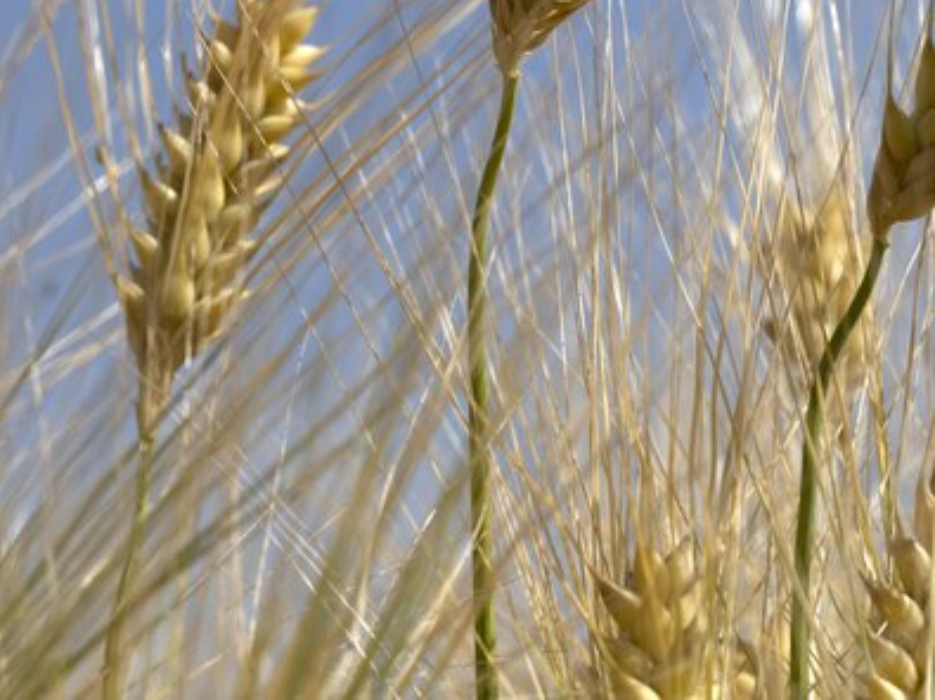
Q: Give me the range from the camera to the dry wheat husk near [214, 190].
A: 48.0 centimetres.
Q: Tell me the width of the dry wheat husk near [214, 190] in the real world.
A: 1.8 centimetres.
